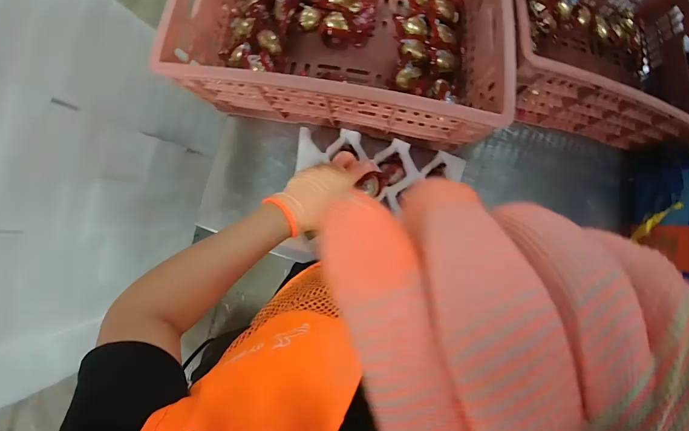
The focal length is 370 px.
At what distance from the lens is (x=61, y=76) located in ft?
1.431

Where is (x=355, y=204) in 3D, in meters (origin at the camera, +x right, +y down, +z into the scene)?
(0.014, -0.013, 0.462)

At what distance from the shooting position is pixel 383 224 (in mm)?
448

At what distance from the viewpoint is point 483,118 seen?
0.419 m

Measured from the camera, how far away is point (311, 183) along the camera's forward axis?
0.473 m

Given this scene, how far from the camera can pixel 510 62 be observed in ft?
1.290

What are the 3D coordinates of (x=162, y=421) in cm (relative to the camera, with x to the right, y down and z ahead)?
(-10.4, 13.5, 18.8)

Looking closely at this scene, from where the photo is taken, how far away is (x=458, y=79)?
0.596m

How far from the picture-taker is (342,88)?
0.449 meters

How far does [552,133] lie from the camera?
0.626m

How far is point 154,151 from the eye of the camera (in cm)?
79.6

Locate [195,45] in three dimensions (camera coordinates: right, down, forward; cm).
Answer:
(-21.6, -25.7, 48.7)
